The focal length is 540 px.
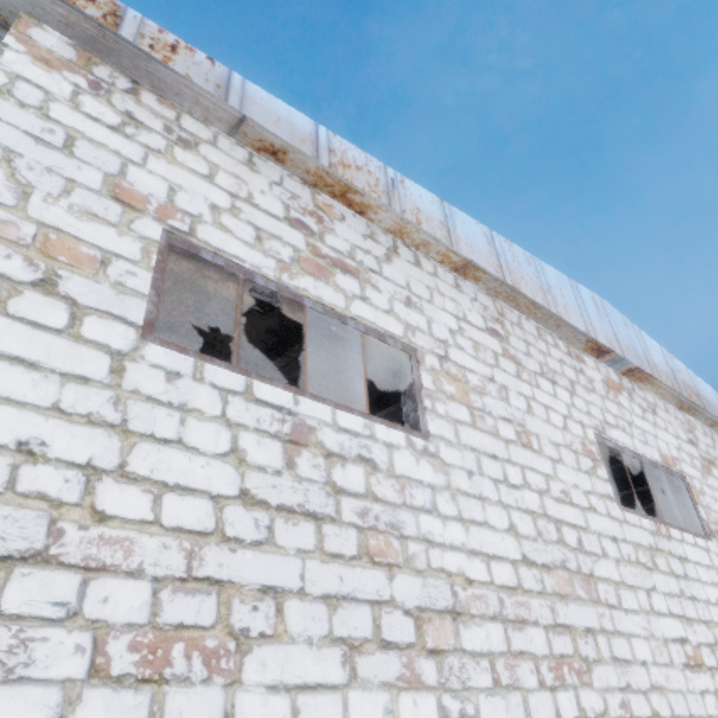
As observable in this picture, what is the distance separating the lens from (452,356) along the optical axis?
20.3 feet

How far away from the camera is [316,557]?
3761 millimetres

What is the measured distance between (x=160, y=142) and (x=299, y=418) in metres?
2.65

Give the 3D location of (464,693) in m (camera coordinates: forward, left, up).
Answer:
(4.19, -0.74, -2.43)

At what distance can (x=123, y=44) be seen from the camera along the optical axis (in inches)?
168

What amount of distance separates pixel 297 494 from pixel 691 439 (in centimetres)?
951

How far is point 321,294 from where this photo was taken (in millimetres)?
5046

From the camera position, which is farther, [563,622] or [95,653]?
[563,622]

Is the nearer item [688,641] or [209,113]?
[209,113]

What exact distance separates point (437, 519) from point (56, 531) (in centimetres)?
311

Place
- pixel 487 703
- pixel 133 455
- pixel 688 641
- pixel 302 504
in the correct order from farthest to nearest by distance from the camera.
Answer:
pixel 688 641 → pixel 487 703 → pixel 302 504 → pixel 133 455

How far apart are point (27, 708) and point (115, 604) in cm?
54

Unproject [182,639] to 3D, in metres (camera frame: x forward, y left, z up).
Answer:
(2.92, 0.97, -1.52)

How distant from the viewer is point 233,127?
5037mm

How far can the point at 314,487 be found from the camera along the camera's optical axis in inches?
158

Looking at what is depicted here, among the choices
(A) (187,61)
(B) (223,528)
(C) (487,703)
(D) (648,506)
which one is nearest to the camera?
(B) (223,528)

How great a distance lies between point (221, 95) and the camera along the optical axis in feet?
15.8

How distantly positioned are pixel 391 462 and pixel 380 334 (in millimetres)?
1358

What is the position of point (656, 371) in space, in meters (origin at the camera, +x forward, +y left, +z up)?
(10.15, -5.16, -0.18)

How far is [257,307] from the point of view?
7941 millimetres

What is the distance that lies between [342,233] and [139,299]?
271cm

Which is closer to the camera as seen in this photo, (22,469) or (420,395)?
(22,469)

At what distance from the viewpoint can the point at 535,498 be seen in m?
6.07
